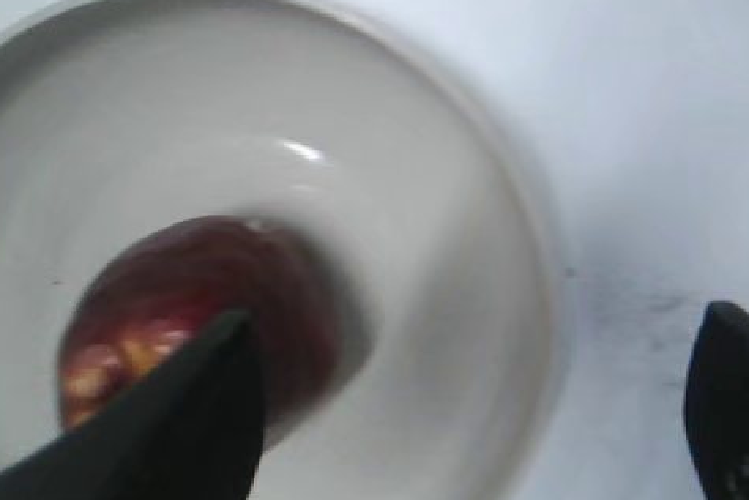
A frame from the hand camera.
The gripper's remaining advance to be level with the plate located at (147, 108) is 5.5 inches.
For the TCP to aim directly at the plate located at (147, 108), the required in-plane correction is 4.0 inches to the left and 0.0 inches up.
